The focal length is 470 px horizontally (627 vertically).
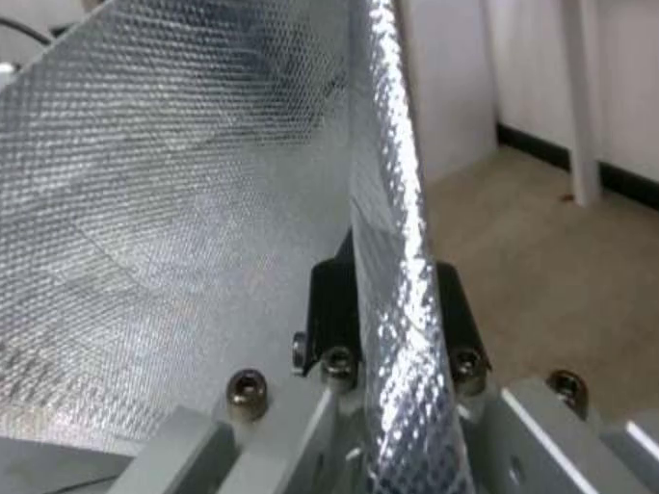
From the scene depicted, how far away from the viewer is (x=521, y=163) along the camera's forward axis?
4.512 ft

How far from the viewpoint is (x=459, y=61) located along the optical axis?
1419 millimetres

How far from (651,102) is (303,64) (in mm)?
1035

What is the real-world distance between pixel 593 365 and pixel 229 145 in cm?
76.4

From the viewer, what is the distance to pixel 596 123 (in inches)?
43.11

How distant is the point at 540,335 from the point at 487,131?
0.793 metres

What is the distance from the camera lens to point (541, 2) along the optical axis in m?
1.172

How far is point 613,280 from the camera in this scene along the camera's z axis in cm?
88.2

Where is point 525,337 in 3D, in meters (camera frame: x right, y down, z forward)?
(0.360, 0.125, 0.848)

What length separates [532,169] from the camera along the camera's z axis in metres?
1.323

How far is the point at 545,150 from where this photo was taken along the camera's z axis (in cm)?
132.7

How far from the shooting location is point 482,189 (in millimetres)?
1350

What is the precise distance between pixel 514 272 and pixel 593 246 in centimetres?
17.0

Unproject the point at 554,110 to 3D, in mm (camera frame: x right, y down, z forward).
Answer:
(612, -279, 1242)

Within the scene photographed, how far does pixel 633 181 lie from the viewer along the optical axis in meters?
1.033

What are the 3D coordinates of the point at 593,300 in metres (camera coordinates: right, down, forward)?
(0.495, 0.076, 0.859)
